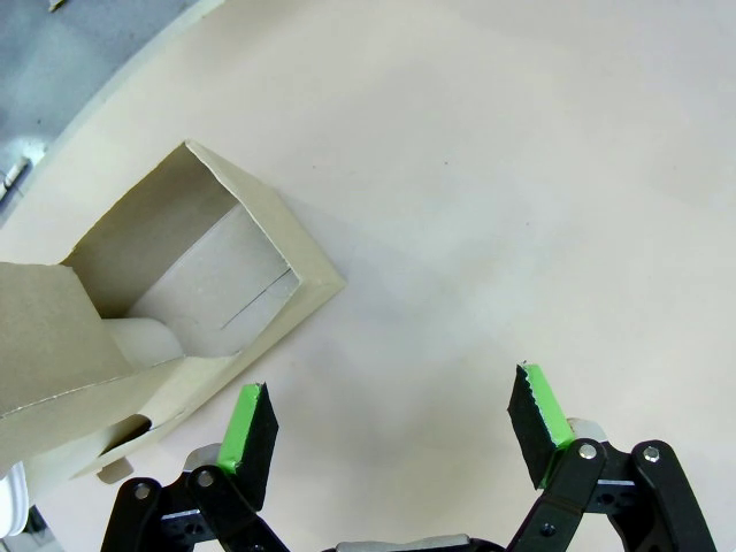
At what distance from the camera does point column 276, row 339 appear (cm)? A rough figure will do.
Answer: 23 cm
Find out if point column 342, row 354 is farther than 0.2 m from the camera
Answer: yes
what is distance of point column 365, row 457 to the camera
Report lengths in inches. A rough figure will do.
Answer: 9 in
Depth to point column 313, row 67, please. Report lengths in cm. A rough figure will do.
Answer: 25 cm
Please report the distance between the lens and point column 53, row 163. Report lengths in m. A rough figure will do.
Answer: 0.29 m
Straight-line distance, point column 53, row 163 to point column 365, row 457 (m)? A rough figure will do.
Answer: 0.35 m
